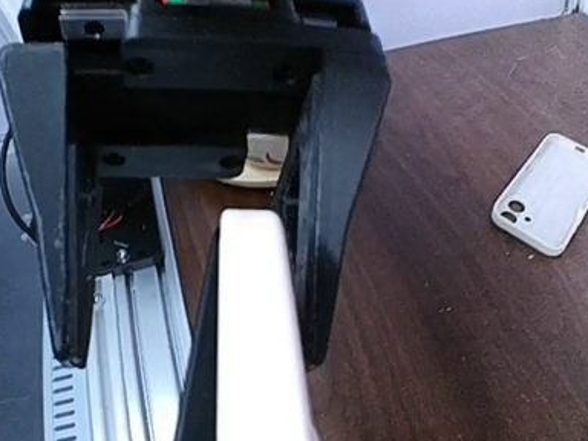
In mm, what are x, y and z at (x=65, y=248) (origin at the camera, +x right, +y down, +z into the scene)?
(-51, 6, 109)

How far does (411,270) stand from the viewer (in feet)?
1.377

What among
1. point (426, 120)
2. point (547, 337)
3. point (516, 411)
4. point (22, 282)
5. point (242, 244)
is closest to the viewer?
point (242, 244)

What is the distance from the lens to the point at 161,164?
0.557 feet

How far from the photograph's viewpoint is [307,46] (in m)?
0.130

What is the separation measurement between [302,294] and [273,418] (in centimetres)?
5.9

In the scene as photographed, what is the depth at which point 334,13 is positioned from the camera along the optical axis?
0.146 m

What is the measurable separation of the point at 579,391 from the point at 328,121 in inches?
12.64

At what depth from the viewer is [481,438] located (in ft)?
1.039

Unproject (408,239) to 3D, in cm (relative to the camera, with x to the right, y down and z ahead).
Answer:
(9.8, 1.6, 44.1)

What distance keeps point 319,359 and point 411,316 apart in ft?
0.932

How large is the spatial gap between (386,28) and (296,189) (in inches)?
24.82

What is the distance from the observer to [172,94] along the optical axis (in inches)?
5.87

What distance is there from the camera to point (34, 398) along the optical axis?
0.359 m

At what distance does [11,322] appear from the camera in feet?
1.349

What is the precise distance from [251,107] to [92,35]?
0.178ft

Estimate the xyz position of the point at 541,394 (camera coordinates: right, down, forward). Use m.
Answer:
(0.180, 0.122, 0.332)

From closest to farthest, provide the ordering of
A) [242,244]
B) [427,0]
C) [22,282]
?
1. [242,244]
2. [22,282]
3. [427,0]

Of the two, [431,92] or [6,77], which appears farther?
[431,92]

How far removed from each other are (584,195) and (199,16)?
0.443 m

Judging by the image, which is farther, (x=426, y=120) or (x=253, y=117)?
(x=426, y=120)

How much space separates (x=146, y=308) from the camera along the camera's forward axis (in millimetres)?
414

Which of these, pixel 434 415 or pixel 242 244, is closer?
pixel 242 244
